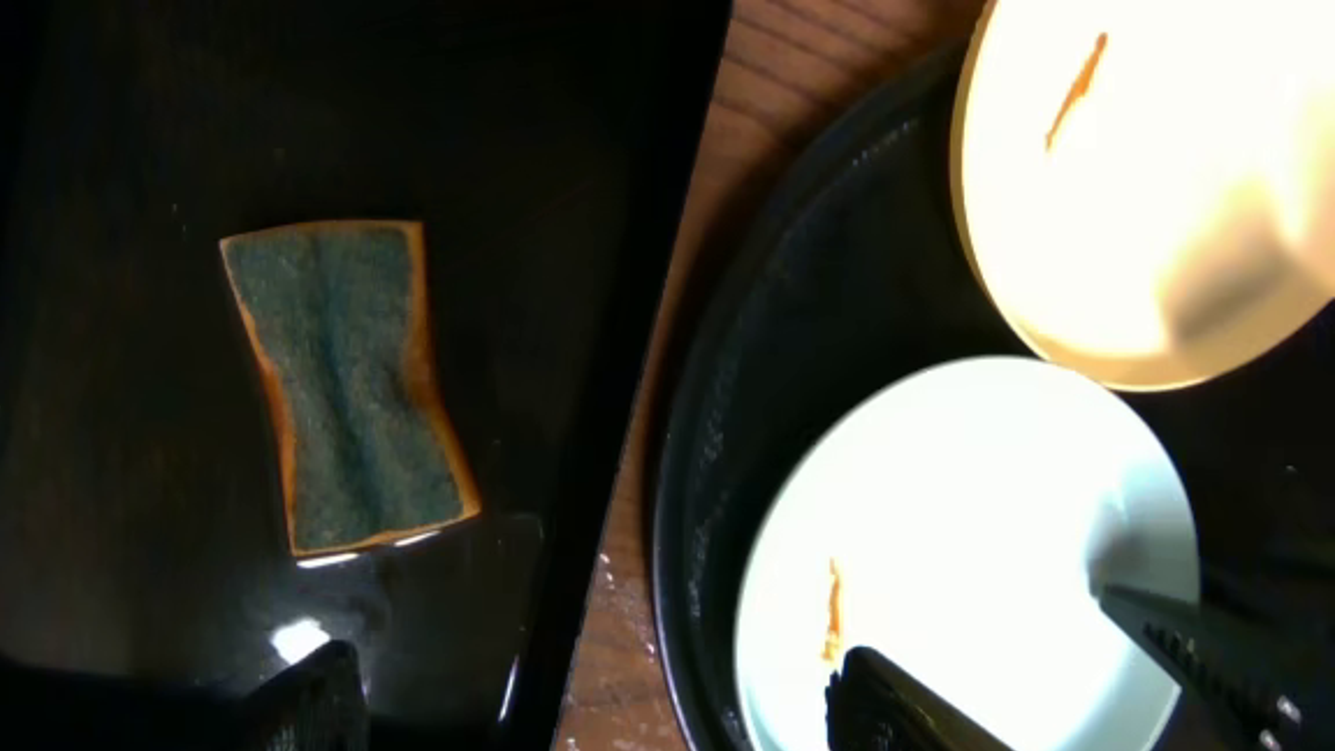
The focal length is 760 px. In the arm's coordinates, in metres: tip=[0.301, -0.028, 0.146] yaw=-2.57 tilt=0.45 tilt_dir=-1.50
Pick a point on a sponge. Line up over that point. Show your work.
Sponge: at (327, 281)
Spot straight below the gripper: (488, 492)
Error right in the picture ≈ -0.045 m
Error up in the picture ≈ 0.062 m
Picture right, in the arm's axes = (cos(yaw), sin(yaw)) = (cos(-2.57), sin(-2.57)) = (-0.841, -0.541)
Picture up, in the arm's axes = (-sin(yaw), cos(yaw)) = (0.541, -0.841)
Move = error right * picture right + error up * picture up = -0.045 * (-0.841, -0.541) + 0.062 * (0.541, -0.841) = (0.071, -0.028) m
Goal = tip + move = (0.301, -0.028) + (0.071, -0.028) = (0.372, -0.056) m
Distance to move = sqrt(0.071^2 + (-0.028)^2) = 0.076 m
Lined up to begin with (within 0.02 m)? 0.076 >= 0.02, so no
